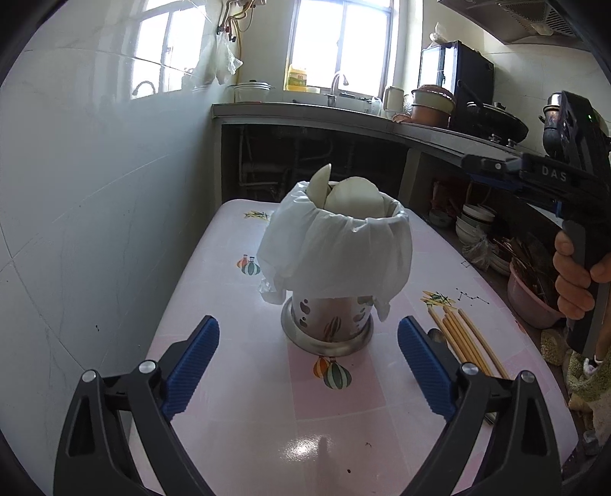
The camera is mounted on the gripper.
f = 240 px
When the spot at pixel (303, 82) and the spot at pixel (155, 84) are compared by distance to the camera, the closer is the spot at pixel (155, 84).
distance from the spot at pixel (303, 82) to the spot at pixel (242, 340) is roughly 67.8 inches
The image puts the spot at pixel (298, 244) at a depth of 6.8 inches.
Of the spot at pixel (242, 340) and the spot at pixel (285, 62), the one sitting further away is the spot at pixel (285, 62).
From the lens, the spot at pixel (235, 132) is about 51.0 inches away.
